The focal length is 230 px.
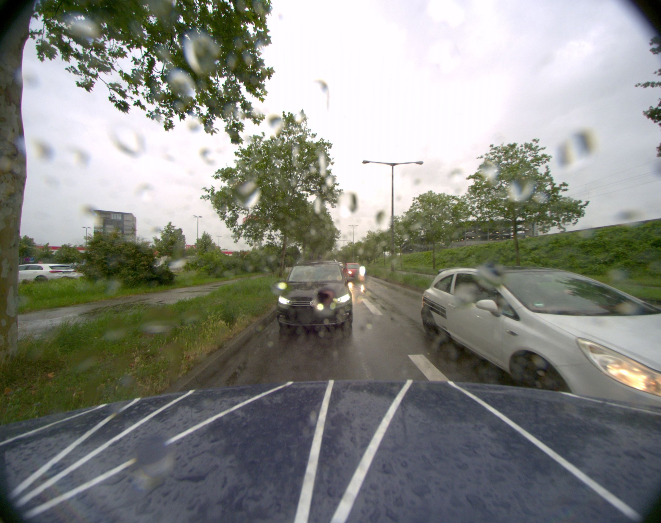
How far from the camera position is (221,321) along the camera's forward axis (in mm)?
5111

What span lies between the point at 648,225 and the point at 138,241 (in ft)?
146

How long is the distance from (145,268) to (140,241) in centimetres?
172

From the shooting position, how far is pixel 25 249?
32230 mm

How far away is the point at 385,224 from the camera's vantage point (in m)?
48.3

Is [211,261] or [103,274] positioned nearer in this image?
[103,274]

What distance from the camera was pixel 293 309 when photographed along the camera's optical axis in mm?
5004

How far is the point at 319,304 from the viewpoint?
194 inches

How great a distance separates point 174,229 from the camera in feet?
89.0

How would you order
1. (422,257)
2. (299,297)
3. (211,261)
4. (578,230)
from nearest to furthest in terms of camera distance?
(299,297), (211,261), (578,230), (422,257)

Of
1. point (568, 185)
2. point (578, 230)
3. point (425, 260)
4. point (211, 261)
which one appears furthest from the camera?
point (425, 260)

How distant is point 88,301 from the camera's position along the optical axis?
31.0 ft

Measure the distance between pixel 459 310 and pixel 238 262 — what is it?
87.5 feet

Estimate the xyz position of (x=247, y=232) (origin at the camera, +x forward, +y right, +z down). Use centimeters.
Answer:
(1630, -591, -223)

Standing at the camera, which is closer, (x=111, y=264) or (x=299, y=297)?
(x=299, y=297)

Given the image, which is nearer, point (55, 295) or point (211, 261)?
point (55, 295)

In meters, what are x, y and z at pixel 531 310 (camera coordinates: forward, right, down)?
(3.62, 3.11, 0.72)

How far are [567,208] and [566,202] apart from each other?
2075 mm

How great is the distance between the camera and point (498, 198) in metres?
17.8

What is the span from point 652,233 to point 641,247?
3.27m

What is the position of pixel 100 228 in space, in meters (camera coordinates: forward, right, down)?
(13.30, -13.26, -2.03)

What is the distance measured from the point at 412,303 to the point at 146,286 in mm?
15060

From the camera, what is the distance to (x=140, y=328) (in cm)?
491
